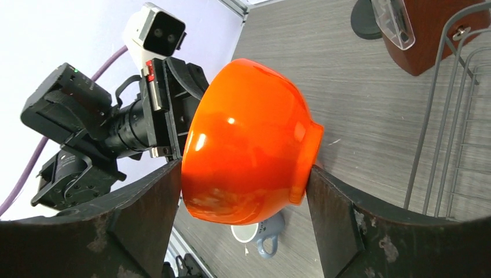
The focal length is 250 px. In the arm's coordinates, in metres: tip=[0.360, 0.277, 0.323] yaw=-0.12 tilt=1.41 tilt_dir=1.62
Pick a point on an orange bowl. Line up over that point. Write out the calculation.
Orange bowl: at (255, 136)
Where the gripper would land: (241, 168)
Error right in the image ≈ 0.028 m
Error up in the image ≈ 0.005 m
Image right, in the arm's axes = (cos(yaw), sin(yaw)) = (cos(-0.12), sin(-0.12)) = (0.993, -0.120)
Image up, in the arm's axes = (-sin(yaw), cos(yaw)) = (0.120, 0.993)
Move = error right · image right + error up · image up = 0.028 · (0.993, -0.120) + 0.005 · (0.120, 0.993) = (0.028, 0.002) m
Goal = tip + move = (0.360, 0.277) + (0.028, 0.002) = (0.388, 0.279) m
Distance to move = √(0.028² + 0.002²) = 0.028 m
Lined up before moving (within 0.02 m)? 0.028 ≥ 0.02, so no
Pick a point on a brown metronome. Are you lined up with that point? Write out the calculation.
Brown metronome: at (411, 19)
Where the gripper would land: (241, 168)
Error right in the image ≈ 0.094 m
Error up in the image ≈ 0.212 m
Image right, in the arm's axes = (cos(yaw), sin(yaw)) = (cos(-0.12), sin(-0.12)) = (0.993, -0.120)
Image up, in the arm's axes = (-sin(yaw), cos(yaw)) = (0.120, 0.993)
Move = error right · image right + error up · image up = 0.094 · (0.993, -0.120) + 0.212 · (0.120, 0.993) = (0.119, 0.199) m
Goal = tip + move = (0.360, 0.277) + (0.119, 0.199) = (0.479, 0.476) m
Distance to move = √(0.119² + 0.199²) = 0.232 m
Lined up (within 0.02 m)? 0.232 ≥ 0.02, so no
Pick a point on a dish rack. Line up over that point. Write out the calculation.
Dish rack: at (459, 176)
Where the gripper would land: (241, 168)
Error right in the image ≈ 0.073 m
Error up in the image ≈ 0.044 m (measured in the arm's xy plane; from this camera angle, the point appears below the landing spot)
Image right, in the arm's axes = (cos(yaw), sin(yaw)) = (cos(-0.12), sin(-0.12)) = (0.993, -0.120)
Image up, in the arm's axes = (-sin(yaw), cos(yaw)) = (0.120, 0.993)
Move = error right · image right + error up · image up = 0.073 · (0.993, -0.120) + 0.044 · (0.120, 0.993) = (0.078, 0.035) m
Goal = tip + move = (0.360, 0.277) + (0.078, 0.035) = (0.438, 0.312) m
Distance to move = √(0.078² + 0.035²) = 0.085 m
Lined up before moving (within 0.02 m)? 0.085 ≥ 0.02, so no
